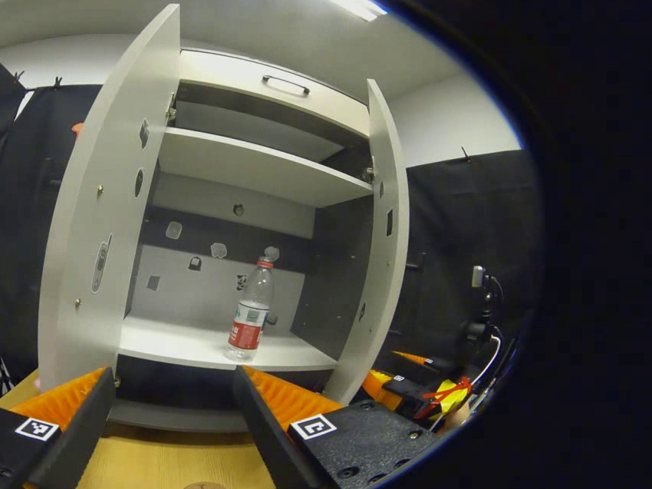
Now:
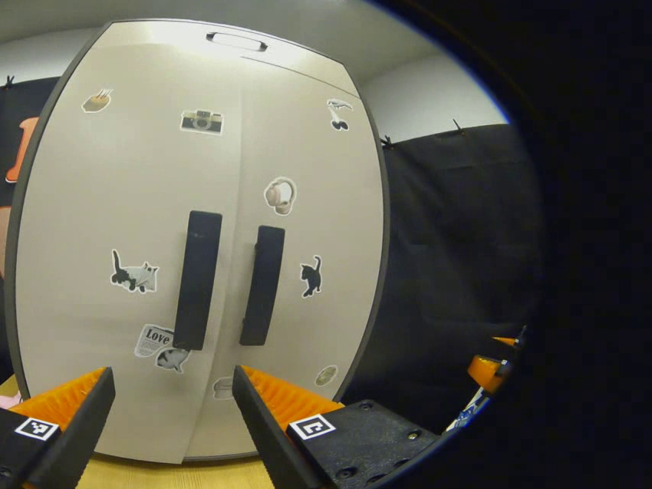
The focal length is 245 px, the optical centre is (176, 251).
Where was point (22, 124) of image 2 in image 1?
[74, 128]
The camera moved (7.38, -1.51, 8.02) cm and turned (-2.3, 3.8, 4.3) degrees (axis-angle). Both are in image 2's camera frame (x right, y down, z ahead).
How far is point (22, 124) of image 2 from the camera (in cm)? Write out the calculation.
Same point in image 1: (74, 128)
Lens distortion: too large to triangulate
Estimated depth ~ 69.7 cm
